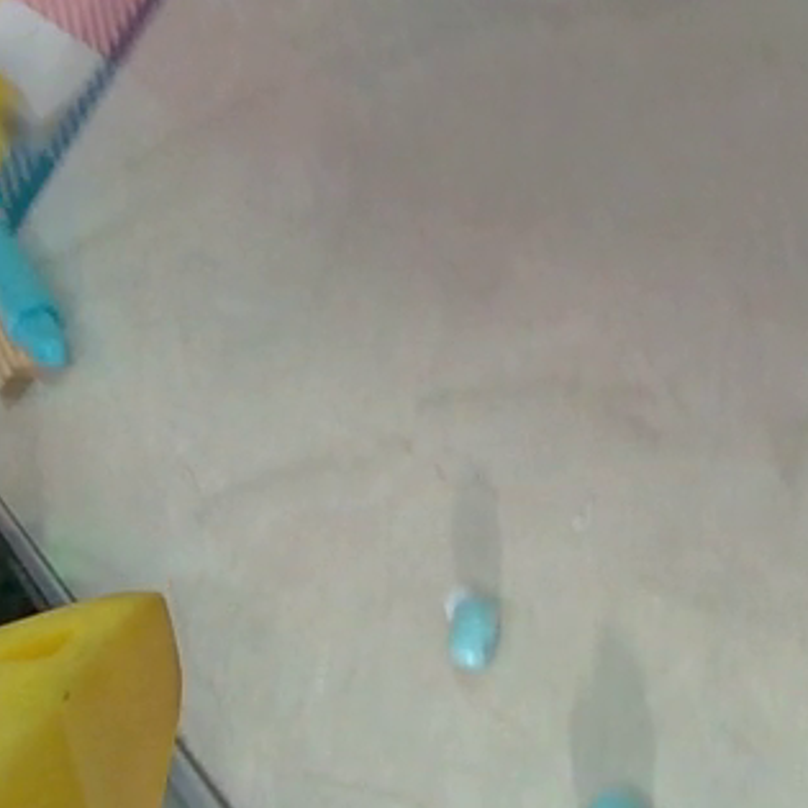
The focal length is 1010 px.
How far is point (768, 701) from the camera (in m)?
0.286
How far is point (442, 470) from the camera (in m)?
0.391
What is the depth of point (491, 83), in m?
0.472
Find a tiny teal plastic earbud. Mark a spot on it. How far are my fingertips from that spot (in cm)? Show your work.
Where the fingertips would meet: pixel (499, 643), depth: about 9.3 cm
Tiny teal plastic earbud: pixel (475, 616), depth: about 34.3 cm
Ahead = object depth - fingertip depth = 34.3 - 9.3 = 25.0 cm
Right of the fingertips: about -0.4 cm
Down from the fingertips: about 8.6 cm
Total distance = sqrt(ahead^2 + right^2 + down^2) = sqrt(25.0^2 + (-0.4)^2 + 8.6^2) = 26.4 cm
